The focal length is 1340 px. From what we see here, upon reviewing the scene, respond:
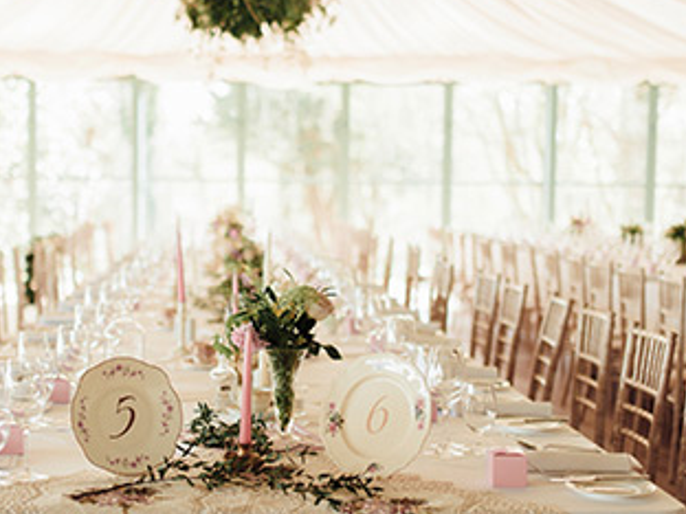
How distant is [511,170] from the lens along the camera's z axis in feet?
51.3

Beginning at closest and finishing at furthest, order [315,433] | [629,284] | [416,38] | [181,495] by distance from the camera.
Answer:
[181,495]
[315,433]
[629,284]
[416,38]

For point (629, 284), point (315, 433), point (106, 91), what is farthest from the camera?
point (106, 91)

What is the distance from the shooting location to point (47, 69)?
41.1 ft

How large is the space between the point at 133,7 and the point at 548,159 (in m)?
6.57

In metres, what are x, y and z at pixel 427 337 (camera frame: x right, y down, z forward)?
(0.34, 0.32, 5.39)

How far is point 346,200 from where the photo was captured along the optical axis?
15369 mm

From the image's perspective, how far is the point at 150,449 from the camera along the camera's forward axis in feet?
9.38

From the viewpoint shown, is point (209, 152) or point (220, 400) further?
point (209, 152)

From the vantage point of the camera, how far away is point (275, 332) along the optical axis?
3097mm

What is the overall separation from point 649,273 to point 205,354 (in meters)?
5.12

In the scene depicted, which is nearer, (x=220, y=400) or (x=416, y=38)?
(x=220, y=400)

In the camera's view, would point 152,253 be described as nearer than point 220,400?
No

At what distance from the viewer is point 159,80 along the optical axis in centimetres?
1377

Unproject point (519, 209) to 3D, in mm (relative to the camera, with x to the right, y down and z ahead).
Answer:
(2034, -542, 15673)

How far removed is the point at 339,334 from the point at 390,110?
1019 centimetres

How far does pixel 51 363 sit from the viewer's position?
143 inches

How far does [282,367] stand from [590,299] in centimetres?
565

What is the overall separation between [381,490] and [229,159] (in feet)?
41.6

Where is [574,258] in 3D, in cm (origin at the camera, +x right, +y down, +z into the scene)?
(167, 1, 982)

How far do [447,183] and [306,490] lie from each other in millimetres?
12818

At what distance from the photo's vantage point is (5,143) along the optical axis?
1491cm

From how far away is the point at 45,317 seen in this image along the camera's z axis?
232 inches
